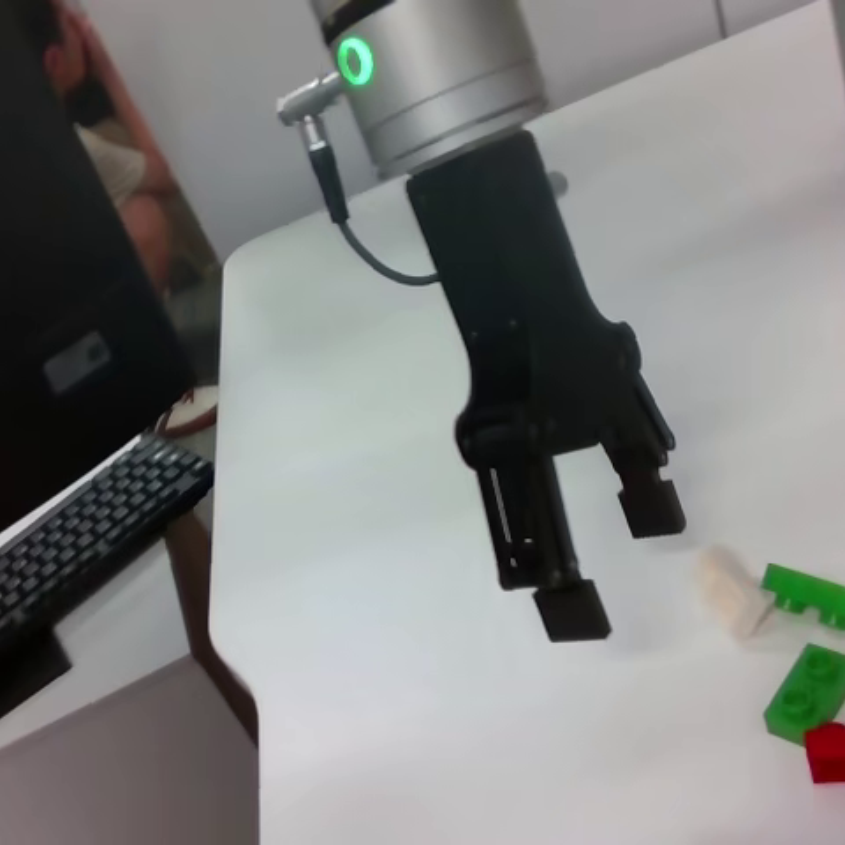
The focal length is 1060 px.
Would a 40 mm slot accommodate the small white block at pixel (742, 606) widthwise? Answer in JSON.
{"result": true}

